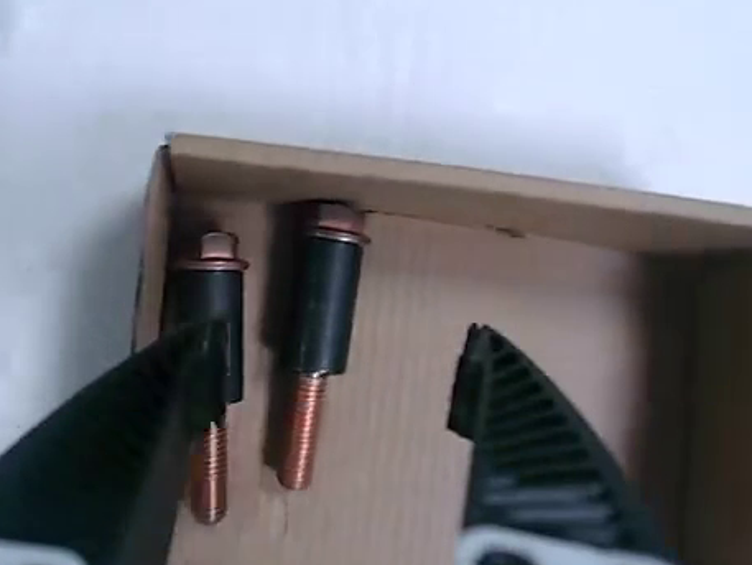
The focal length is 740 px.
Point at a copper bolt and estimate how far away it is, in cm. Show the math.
Pixel: (310, 391)
Edge pixels: (292, 490), (311, 376)
Span in the image = sqrt((311 - 292)**2 + (490 - 376)**2) = 116 px
True span ~ 3.0 cm
Distance = focal length * true span / span in the image = 740 * 3.0 / 116 = 19.1 cm
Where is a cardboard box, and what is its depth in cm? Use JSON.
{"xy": [639, 295], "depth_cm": 21.8}
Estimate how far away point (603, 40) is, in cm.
21.9
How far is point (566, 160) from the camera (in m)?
0.215
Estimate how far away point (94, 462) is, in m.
0.094
